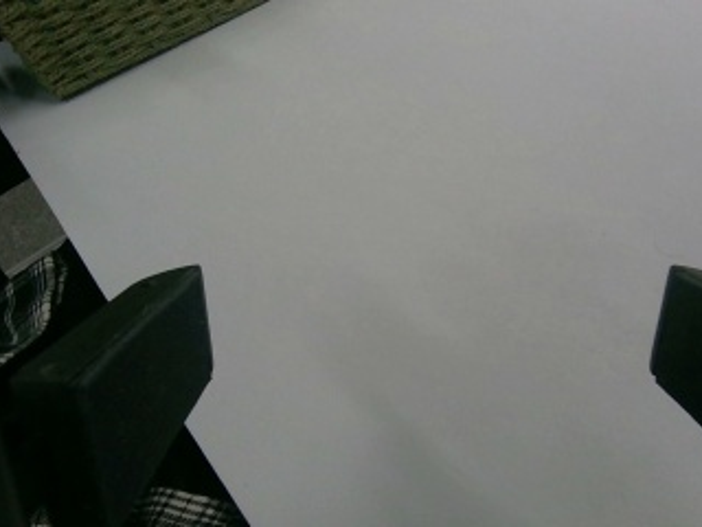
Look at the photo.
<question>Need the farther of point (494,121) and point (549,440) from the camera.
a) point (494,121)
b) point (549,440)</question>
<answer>a</answer>
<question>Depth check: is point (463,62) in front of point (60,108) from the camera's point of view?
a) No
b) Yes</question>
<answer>b</answer>
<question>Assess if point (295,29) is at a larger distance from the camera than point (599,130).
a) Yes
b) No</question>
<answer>a</answer>
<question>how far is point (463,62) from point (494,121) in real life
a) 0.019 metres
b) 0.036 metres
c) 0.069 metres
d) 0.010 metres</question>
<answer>c</answer>
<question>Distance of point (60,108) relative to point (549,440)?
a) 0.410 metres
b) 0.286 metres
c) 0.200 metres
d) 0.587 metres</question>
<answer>a</answer>
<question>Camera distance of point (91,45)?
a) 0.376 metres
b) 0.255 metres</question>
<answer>a</answer>
